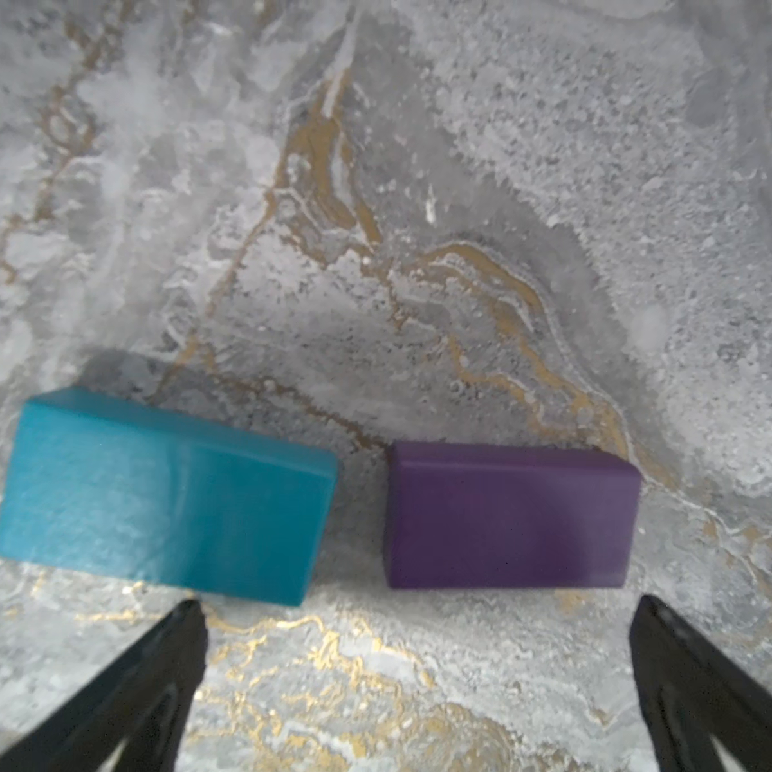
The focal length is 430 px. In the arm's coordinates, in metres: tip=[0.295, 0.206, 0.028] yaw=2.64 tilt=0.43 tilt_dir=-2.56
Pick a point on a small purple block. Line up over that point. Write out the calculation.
Small purple block: pixel (508, 515)
Spot straight below the gripper: (422, 607)
Offset right in the image ≈ 0.020 m
Offset up in the image ≈ 0.020 m
Image right, in the arm's axes = (cos(yaw), sin(yaw)) = (cos(2.64), sin(2.64)) = (-0.877, 0.481)
Image up, in the arm's axes = (-sin(yaw), cos(yaw)) = (-0.481, -0.877)
Move = offset right × image right + offset up × image up = 0.020 × (-0.877, 0.481) + 0.020 × (-0.481, -0.877) = (-0.027, -0.008) m
Goal = tip + move = (0.295, 0.206) + (-0.027, -0.008) = (0.268, 0.198) m
Length of the move = √((-0.027)² + (-0.008)²) = 0.028 m
Lined up already (within 0.02 m)? 0.028 ≥ 0.02, so no
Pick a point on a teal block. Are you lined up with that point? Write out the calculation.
Teal block: pixel (161, 494)
Spot straight below the gripper: (422, 607)
Offset right in the image ≈ -0.054 m
Offset up in the image ≈ 0.030 m
Image right, in the arm's axes = (cos(yaw), sin(yaw)) = (cos(2.64), sin(2.64)) = (-0.877, 0.481)
Image up, in the arm's axes = (-sin(yaw), cos(yaw)) = (-0.481, -0.877)
Move = offset right × image right + offset up × image up = -0.054 × (-0.877, 0.481) + 0.030 × (-0.481, -0.877) = (0.033, -0.052) m
Goal = tip + move = (0.295, 0.206) + (0.033, -0.052) = (0.328, 0.154) m
Length of the move = √(0.033² + (-0.052)²) = 0.062 m
Lined up (within 0.02 m)? 0.062 ≥ 0.02, so no
